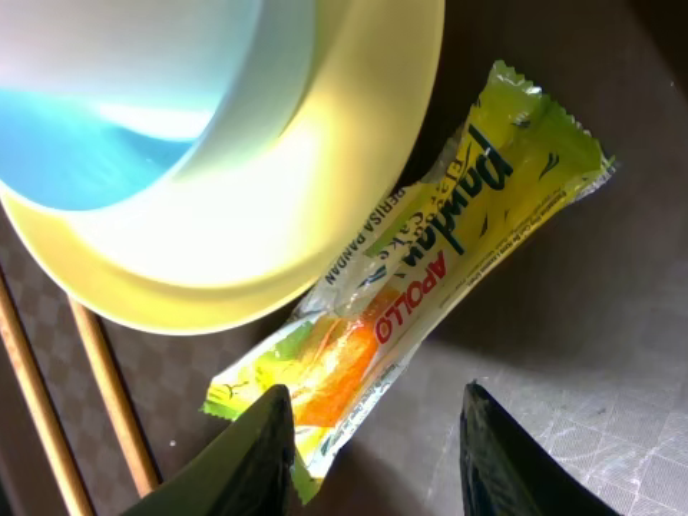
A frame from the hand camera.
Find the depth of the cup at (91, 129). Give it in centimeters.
~16.3 cm

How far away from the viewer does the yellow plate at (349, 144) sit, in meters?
~0.137 m

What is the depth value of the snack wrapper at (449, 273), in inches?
~4.6 in

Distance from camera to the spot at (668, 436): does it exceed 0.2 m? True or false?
false

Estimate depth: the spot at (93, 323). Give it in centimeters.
~19.7 cm

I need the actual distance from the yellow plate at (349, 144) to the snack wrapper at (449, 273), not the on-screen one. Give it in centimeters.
~4.9 cm

